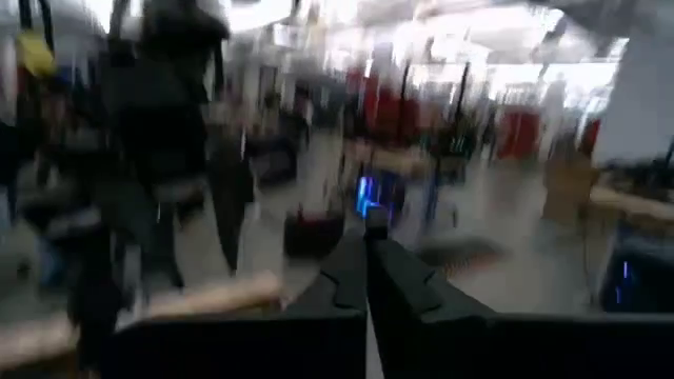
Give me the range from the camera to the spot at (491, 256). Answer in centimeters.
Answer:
381.6 centimeters
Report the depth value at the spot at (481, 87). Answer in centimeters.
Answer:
437.9 centimeters
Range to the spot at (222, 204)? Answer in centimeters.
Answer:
24.1 centimeters
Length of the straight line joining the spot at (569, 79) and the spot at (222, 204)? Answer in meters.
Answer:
5.174 meters
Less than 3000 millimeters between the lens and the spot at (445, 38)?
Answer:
No
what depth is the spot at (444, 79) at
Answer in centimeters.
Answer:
437.4 centimeters
